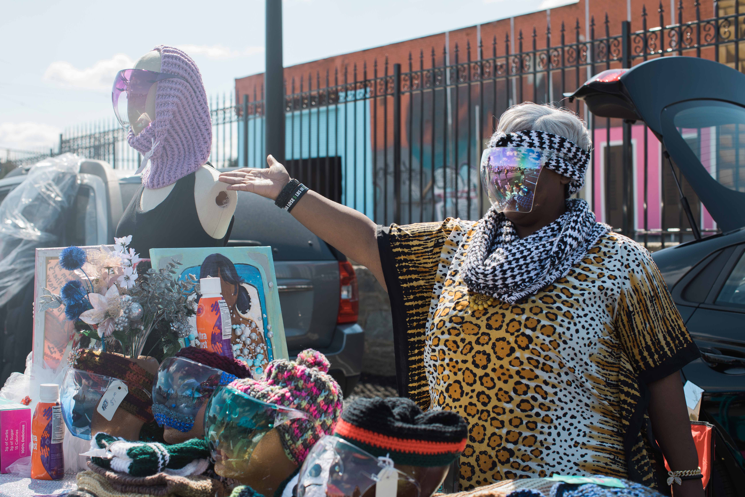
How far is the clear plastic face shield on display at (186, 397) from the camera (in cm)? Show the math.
Edge pixels: (164, 360), (230, 382)
Real size: about 15.7 cm
Apparent size = sqrt((230 - 164)^2 + (382 - 360)^2) = 70 px
Focal length: about 580 px
Distance = focal length * real size / apparent size = 580 * 15.7 / 70 = 130.1 cm
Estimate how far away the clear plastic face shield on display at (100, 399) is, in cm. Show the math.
Edge pixels: (86, 371), (86, 439)
Real size: about 16.7 cm
Apparent size = 439 - 371 = 68 px
Distance = focal length * real size / apparent size = 580 * 16.7 / 68 = 142.4 cm
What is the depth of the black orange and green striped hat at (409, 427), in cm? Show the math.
Edge pixels: (342, 414), (463, 450)
Real size: about 21.4 cm
Apparent size = sqrt((463 - 342)^2 + (450 - 414)^2) = 126 px
Distance = focal length * real size / apparent size = 580 * 21.4 / 126 = 98.5 cm
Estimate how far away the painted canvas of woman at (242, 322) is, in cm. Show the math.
Edge pixels: (209, 254), (261, 376)
Real size: about 39.1 cm
Apparent size = sqrt((261 - 209)^2 + (376 - 254)^2) = 133 px
Distance = focal length * real size / apparent size = 580 * 39.1 / 133 = 170.5 cm
